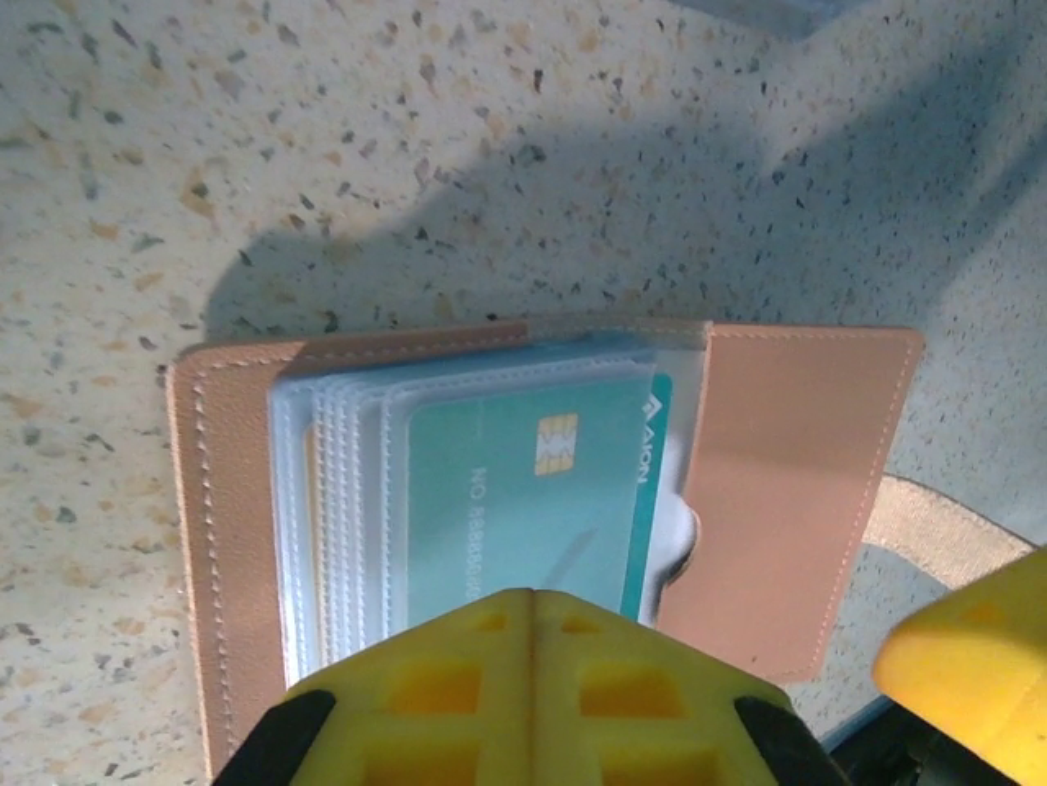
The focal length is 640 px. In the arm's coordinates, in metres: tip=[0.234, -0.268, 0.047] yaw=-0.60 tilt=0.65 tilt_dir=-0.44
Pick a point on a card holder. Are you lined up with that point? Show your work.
Card holder: at (779, 500)
Going straight down, the gripper lands at: (457, 555)
Gap right in the image: about 0.086 m
Gap up in the image: about -0.015 m (measured parallel to the ground, though from here the point appears above the landing spot)
Image right, in the arm's axes = (cos(yaw), sin(yaw)) = (cos(-0.60), sin(-0.60)) = (0.825, -0.565)
Image up, in the arm's axes = (-sin(yaw), cos(yaw)) = (0.565, 0.825)
Move = gap right * image right + gap up * image up = 0.086 * (0.825, -0.565) + (-0.015) * (0.565, 0.825) = (0.062, -0.061) m
Target = tip + move = (0.234, -0.268) + (0.062, -0.061) = (0.296, -0.329) m
Distance to move = sqrt(0.062^2 + (-0.061)^2) = 0.087 m
Lined up (within 0.02 m)? 0.087 >= 0.02, so no
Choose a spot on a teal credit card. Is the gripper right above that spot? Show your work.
Teal credit card: at (521, 478)
Going straight down, the gripper lands at: (457, 555)
Gap right in the image: about 0.013 m
Gap up in the image: about 0.010 m
Image right, in the arm's axes = (cos(yaw), sin(yaw)) = (cos(-0.60), sin(-0.60)) = (0.825, -0.565)
Image up, in the arm's axes = (-sin(yaw), cos(yaw)) = (0.565, 0.825)
Move = gap right * image right + gap up * image up = 0.013 * (0.825, -0.565) + 0.010 * (0.565, 0.825) = (0.016, 0.001) m
Target = tip + move = (0.234, -0.268) + (0.016, 0.001) = (0.250, -0.267) m
Distance to move = sqrt(0.016^2 + 0.001^2) = 0.016 m
Lined up (within 0.02 m)? 0.016 < 0.02, so yes
